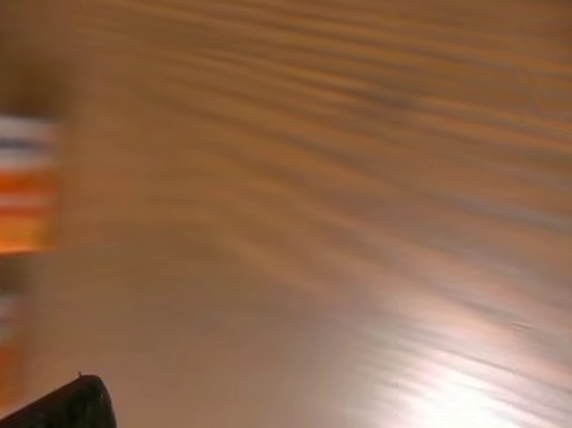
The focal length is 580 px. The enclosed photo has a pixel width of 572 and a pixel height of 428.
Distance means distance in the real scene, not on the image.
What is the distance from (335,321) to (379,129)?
0.08m

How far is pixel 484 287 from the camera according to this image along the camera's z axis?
0.666ft

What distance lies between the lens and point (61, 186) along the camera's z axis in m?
0.34

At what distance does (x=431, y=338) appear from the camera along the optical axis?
21.7 cm

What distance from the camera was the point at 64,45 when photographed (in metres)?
0.33

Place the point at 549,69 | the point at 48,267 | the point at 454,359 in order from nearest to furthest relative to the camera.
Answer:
the point at 549,69
the point at 454,359
the point at 48,267

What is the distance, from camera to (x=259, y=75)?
0.26m

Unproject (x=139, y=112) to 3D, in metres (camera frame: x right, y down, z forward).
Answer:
(-0.070, -0.050, 0.300)

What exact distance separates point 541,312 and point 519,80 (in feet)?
0.27

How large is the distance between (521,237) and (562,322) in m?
0.03

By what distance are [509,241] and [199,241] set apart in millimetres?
148

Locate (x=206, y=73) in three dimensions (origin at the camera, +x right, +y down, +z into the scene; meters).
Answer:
(-0.035, -0.064, 0.273)

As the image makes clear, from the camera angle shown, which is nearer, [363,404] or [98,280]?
[363,404]

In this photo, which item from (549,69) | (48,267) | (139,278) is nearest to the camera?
(549,69)

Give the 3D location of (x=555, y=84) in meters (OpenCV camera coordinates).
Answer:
(0.092, -0.045, 0.183)

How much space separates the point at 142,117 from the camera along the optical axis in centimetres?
29.9

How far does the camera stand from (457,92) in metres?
0.20

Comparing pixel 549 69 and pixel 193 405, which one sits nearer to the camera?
pixel 549 69

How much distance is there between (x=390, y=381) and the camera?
0.23 m

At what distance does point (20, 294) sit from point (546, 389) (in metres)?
0.30

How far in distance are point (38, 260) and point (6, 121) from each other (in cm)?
8.0

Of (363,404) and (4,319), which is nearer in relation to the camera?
(363,404)

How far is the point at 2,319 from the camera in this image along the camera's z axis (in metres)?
0.38
